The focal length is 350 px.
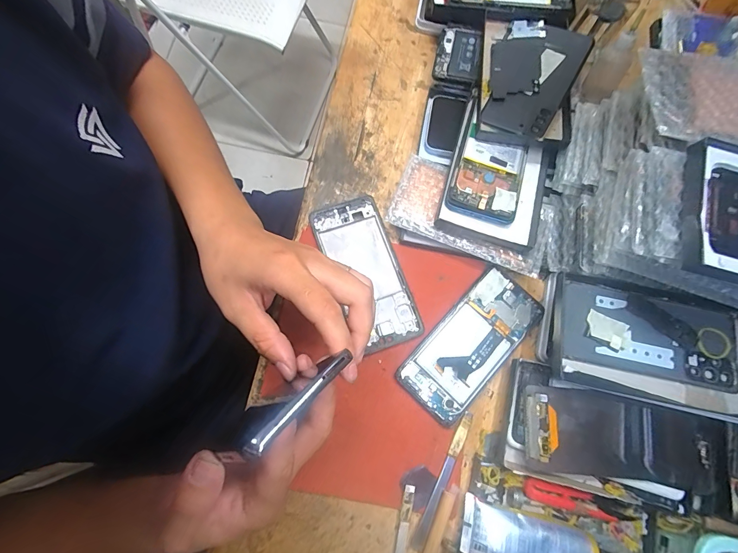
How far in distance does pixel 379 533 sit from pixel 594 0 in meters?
0.629

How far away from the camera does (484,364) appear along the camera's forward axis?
1.146 feet

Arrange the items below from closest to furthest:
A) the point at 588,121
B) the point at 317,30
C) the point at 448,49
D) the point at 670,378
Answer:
the point at 670,378
the point at 588,121
the point at 448,49
the point at 317,30

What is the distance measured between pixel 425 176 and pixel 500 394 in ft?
0.806

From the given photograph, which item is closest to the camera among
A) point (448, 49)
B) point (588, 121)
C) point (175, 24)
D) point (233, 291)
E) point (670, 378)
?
point (233, 291)

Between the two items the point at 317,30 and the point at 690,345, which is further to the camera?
the point at 317,30

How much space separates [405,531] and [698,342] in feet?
1.029

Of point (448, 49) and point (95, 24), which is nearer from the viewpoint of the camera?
point (95, 24)

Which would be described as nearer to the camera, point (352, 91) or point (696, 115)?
point (696, 115)

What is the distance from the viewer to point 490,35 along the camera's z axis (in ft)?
1.375

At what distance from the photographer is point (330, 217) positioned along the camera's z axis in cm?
38.1

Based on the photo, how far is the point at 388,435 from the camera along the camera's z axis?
1.102ft

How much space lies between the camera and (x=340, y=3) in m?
1.269

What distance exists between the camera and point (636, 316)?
31.6 cm

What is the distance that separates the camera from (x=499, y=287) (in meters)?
0.370

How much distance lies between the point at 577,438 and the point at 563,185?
0.253 meters

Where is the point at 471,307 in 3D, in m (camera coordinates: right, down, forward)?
(0.108, 0.033, 0.365)

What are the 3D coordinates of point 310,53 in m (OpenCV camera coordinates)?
(-0.201, -0.771, 1.197)

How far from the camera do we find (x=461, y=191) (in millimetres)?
365

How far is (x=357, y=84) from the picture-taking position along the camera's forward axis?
1.419ft

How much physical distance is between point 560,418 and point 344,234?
27.5 cm

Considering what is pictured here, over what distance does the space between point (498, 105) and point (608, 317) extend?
0.819 feet

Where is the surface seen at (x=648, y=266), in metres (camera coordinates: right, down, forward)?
(0.238, -0.009, 0.296)
